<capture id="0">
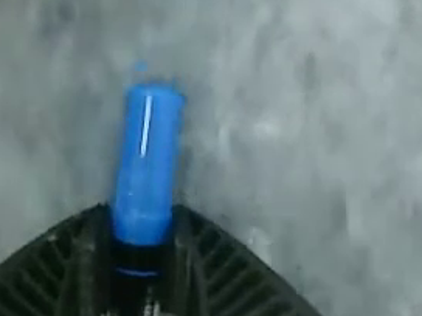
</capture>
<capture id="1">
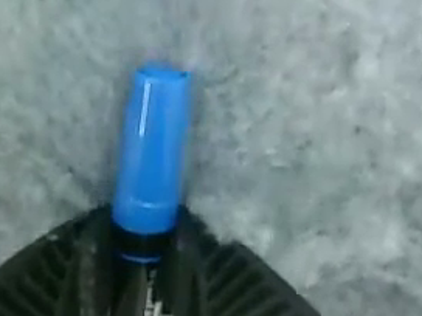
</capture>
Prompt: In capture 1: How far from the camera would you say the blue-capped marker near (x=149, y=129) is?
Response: 11cm

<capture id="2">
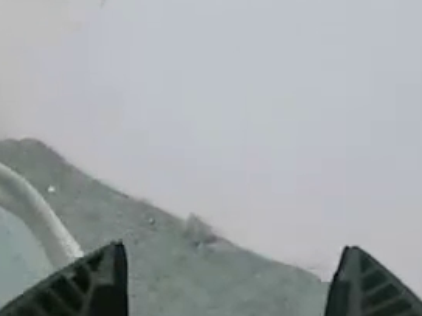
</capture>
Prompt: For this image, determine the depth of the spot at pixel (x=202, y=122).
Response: 57cm

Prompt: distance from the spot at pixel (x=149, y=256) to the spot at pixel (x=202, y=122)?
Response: 12cm

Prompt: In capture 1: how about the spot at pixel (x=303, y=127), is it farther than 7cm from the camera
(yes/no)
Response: yes

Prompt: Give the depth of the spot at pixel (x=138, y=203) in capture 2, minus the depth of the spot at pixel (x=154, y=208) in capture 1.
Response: 51cm

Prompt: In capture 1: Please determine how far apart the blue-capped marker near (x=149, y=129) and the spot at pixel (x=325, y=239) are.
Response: 4cm

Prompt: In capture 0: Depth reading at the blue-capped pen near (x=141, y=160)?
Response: 12cm

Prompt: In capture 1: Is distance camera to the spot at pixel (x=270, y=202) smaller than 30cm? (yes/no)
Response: yes

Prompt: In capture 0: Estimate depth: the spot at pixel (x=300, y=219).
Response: 13cm

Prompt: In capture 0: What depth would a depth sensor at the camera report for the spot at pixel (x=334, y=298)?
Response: 13cm

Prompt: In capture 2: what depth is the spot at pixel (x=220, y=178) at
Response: 57cm

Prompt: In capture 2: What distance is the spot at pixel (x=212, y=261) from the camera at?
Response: 54cm

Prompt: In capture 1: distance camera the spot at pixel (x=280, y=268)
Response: 13cm

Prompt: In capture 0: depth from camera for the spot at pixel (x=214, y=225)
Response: 12cm

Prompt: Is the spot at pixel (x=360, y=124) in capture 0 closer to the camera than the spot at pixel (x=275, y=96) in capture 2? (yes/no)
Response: yes

